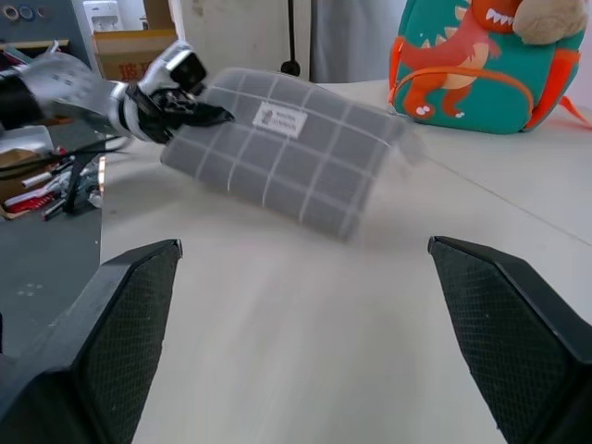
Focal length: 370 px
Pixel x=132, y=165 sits 494 mm from the camera.
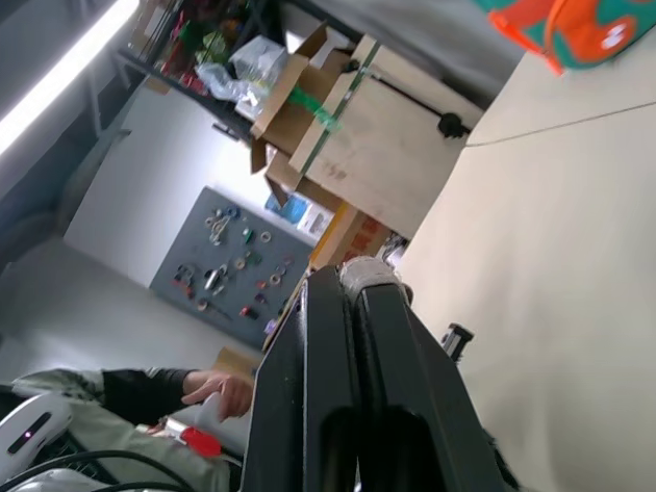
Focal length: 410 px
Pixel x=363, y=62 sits 1099 mm from the camera.
